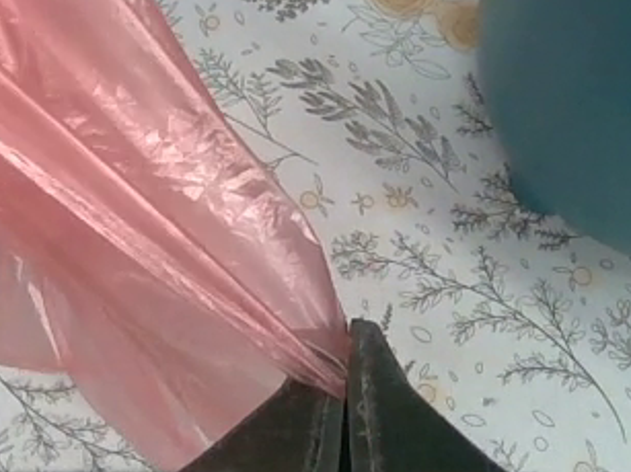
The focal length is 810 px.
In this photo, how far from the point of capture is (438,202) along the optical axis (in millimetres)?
390

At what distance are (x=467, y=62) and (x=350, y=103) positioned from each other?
0.211 ft

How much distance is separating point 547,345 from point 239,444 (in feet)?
1.00

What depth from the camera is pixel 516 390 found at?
36.6cm

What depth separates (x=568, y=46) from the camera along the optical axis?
0.827 feet

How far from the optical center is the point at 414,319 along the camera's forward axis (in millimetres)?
375

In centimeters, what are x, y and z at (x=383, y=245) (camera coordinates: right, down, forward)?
(3.3, 0.4, 38.5)

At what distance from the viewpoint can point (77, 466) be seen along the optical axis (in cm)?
36.2

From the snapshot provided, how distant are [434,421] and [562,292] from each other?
0.30 metres

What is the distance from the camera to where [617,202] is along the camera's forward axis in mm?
304

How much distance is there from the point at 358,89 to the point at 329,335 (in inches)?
11.16

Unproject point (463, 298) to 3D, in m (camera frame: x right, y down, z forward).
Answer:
(0.070, 0.030, 0.377)

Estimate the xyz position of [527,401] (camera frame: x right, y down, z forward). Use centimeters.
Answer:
(9.7, 7.6, 36.5)

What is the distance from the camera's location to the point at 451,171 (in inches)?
15.50

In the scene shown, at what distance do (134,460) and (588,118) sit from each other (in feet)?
0.79

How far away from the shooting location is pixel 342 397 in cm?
10.8

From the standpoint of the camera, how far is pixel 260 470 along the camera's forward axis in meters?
0.08

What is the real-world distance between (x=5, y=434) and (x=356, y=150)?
0.680 ft
